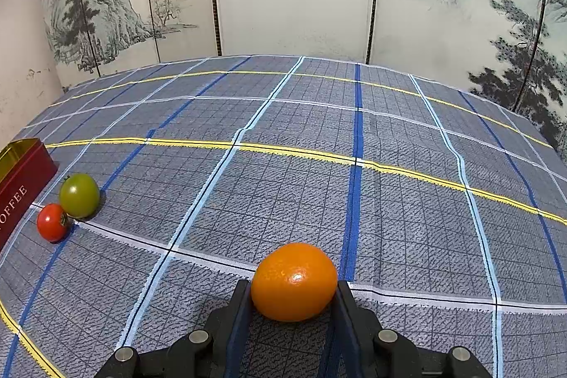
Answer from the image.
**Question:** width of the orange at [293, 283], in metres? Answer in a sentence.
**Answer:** The real-world width of the orange at [293, 283] is close to 0.034 m.

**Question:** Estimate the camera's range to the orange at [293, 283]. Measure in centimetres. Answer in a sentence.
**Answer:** The orange at [293, 283] appears at a camera distance of 9.9 cm.

